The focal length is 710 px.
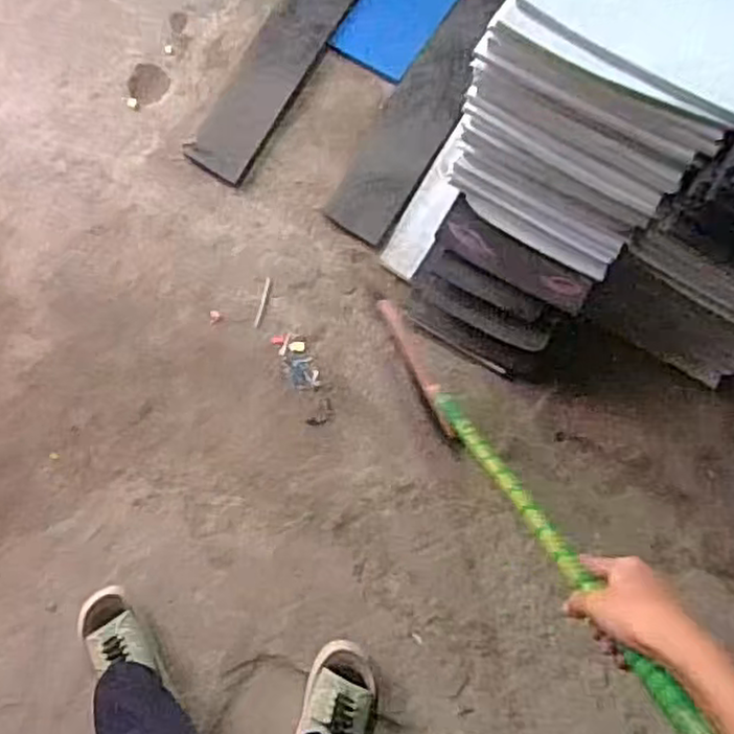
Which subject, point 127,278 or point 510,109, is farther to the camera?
point 127,278

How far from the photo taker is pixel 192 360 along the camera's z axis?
1.198 meters

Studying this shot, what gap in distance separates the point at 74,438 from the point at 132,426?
0.098m

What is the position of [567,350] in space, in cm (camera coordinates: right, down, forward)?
(32.4, -2.5, 126.3)

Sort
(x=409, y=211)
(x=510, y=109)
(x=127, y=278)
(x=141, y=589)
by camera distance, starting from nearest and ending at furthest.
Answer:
(x=510, y=109) → (x=141, y=589) → (x=127, y=278) → (x=409, y=211)

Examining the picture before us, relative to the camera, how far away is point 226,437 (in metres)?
1.193

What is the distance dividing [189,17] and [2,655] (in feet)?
3.981

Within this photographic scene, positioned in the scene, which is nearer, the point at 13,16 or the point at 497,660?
the point at 497,660

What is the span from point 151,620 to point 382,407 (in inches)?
20.51

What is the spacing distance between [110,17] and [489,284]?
90.4cm

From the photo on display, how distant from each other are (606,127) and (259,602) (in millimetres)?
853

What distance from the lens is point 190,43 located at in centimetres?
135.7

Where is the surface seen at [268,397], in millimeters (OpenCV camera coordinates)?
(-180, 56, 1217)

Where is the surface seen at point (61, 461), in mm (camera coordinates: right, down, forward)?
(-518, 161, 1126)

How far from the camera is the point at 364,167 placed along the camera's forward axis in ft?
4.408

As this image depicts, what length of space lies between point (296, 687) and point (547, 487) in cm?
53.8

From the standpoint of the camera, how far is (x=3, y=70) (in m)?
1.297

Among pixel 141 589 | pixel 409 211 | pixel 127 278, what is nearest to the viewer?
pixel 141 589

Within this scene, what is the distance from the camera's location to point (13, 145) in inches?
49.69

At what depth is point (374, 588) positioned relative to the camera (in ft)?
3.844

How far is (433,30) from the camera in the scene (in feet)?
4.622

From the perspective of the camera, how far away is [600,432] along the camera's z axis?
4.253 ft

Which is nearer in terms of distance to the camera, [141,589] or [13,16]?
[141,589]
